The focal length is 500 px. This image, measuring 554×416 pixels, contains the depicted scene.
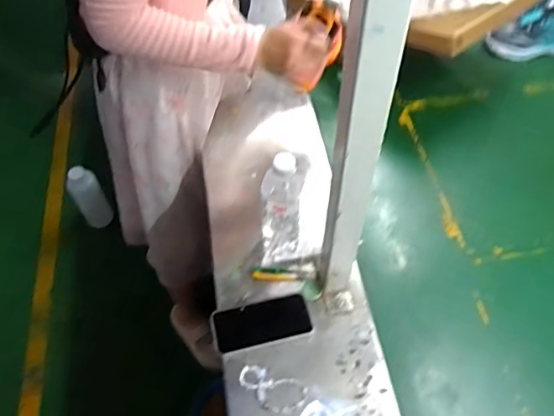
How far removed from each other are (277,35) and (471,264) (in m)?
0.495

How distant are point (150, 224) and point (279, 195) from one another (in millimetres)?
478

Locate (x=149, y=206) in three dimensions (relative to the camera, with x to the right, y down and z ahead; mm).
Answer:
(-272, -3, 1070)

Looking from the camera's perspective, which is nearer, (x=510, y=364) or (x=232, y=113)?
(x=510, y=364)

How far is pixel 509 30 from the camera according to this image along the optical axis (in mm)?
1082

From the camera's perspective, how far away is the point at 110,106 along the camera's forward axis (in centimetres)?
93.3

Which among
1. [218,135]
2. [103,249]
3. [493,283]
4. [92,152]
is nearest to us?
[493,283]

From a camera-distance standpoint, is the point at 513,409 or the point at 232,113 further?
the point at 232,113

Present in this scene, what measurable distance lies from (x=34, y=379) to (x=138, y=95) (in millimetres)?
974

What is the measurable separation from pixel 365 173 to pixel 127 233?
2.764 feet

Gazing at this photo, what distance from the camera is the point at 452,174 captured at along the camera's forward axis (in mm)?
961

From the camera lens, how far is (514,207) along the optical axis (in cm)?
90.3

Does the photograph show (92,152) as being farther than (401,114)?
Yes

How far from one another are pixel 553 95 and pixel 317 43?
1.980 feet

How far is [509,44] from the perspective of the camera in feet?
3.632

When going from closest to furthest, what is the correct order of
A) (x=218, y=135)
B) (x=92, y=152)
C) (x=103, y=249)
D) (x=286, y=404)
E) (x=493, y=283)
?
1. (x=286, y=404)
2. (x=493, y=283)
3. (x=218, y=135)
4. (x=103, y=249)
5. (x=92, y=152)

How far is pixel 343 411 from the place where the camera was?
692 millimetres

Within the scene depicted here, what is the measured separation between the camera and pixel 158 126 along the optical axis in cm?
92.7

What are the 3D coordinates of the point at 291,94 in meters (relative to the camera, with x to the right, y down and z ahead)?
(0.031, -0.238, 1.045)

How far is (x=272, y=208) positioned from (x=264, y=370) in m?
0.235

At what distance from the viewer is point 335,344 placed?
29.25 inches

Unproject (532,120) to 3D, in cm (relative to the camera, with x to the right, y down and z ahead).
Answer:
(53.1, -18.2, 103.9)

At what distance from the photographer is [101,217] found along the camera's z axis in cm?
168.9
